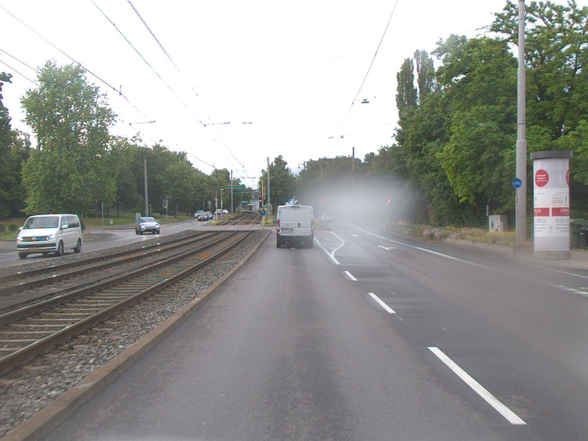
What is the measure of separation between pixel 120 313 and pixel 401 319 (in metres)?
5.05

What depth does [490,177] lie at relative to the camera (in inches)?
1635

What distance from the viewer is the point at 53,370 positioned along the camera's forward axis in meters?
7.29

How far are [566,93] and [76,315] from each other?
3515cm

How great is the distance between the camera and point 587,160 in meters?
35.1

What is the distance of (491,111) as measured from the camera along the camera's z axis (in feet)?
132

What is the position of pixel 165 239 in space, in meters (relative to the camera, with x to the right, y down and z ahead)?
(-9.43, 1.34, 46.82)

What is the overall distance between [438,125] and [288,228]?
29272 mm

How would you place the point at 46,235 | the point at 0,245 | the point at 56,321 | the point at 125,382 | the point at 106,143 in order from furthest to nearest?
the point at 106,143
the point at 0,245
the point at 46,235
the point at 56,321
the point at 125,382

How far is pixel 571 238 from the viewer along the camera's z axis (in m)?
31.3

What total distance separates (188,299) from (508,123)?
1250 inches

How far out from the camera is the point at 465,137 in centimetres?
3887

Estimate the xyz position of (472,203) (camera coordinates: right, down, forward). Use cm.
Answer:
(1394, -124, 4946)

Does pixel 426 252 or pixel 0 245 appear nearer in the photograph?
pixel 426 252

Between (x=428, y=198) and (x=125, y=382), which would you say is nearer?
(x=125, y=382)

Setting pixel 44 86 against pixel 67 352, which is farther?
pixel 44 86

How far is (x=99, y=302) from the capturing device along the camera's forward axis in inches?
557

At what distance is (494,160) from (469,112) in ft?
14.9

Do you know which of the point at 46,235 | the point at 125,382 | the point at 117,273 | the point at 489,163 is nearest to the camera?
the point at 125,382

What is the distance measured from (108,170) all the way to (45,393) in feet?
204

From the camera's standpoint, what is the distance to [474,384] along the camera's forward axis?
641 cm

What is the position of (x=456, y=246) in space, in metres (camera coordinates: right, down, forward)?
(9.16, 1.39, 35.73)

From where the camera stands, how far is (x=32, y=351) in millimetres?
8679
